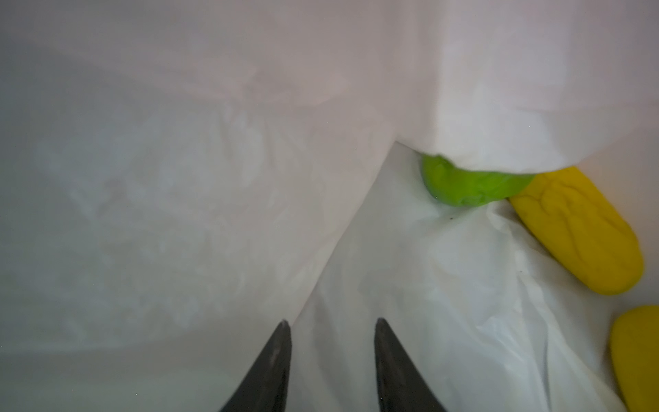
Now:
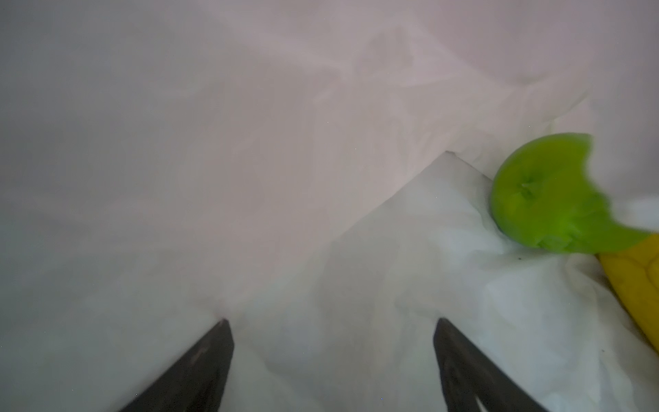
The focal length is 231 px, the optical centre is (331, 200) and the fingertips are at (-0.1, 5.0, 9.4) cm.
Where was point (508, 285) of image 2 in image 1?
[445, 244]
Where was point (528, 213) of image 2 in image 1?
[448, 180]
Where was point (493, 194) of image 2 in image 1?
[423, 169]
